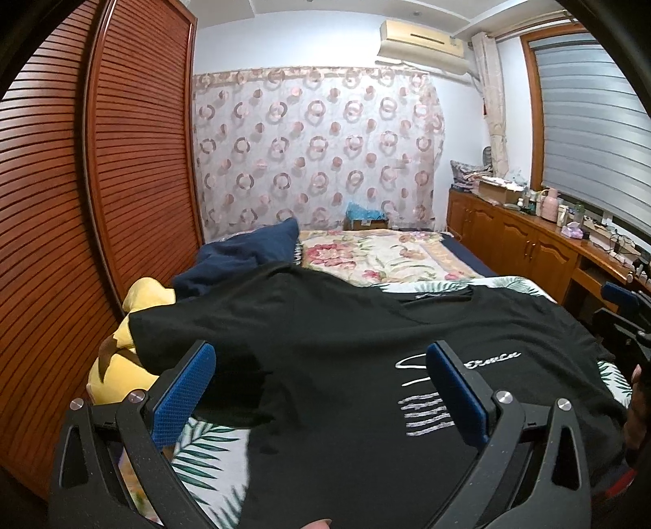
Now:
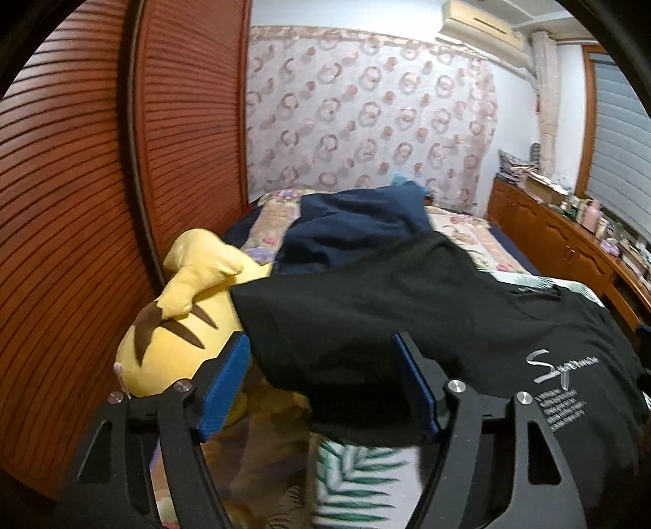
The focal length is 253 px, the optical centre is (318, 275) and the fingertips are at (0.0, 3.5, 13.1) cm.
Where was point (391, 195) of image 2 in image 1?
[256, 236]
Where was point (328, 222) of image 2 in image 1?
[202, 266]
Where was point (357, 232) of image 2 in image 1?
[218, 271]
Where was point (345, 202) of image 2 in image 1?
[223, 247]
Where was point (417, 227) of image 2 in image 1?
[264, 260]
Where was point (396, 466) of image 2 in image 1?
[229, 440]
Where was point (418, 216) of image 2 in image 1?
[271, 251]
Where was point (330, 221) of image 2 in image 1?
[203, 265]
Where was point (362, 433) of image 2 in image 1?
[214, 413]
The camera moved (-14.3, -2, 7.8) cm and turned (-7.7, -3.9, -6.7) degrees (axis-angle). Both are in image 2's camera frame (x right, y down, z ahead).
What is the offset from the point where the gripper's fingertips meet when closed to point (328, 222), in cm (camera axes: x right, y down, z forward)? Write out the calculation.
Same point in image 1: (202, 266)
Lens distortion: too large to triangulate
Estimated depth ≈ 25.4 cm
Right of the camera = (x − centre x) × depth / focal length = (328 − 318) × 25.4 / 253 = 1.0 cm
Down from the camera = (y − centre y) × depth / focal length = (222 − 275) × 25.4 / 253 = -5.3 cm
Offset = (right, down, depth) − fingertips = (1.0, -5.3, 25.4) − (0.0, 3.5, 13.1) = (1.0, -8.8, 12.3) cm
Would closing now pinch that exact spot? no
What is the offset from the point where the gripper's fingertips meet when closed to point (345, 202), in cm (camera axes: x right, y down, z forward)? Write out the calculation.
Same point in image 1: (223, 247)
Lens distortion: too large to triangulate
Estimated depth ≈ 28.7 cm
Right of the camera ≈ 3.2 cm
Down from the camera ≈ -8.6 cm
Offset = (right, down, depth) − fingertips = (3.2, -8.6, 28.7) − (0.0, 3.5, 13.1) = (3.2, -12.1, 15.6) cm
Would closing now pinch that exact spot? no
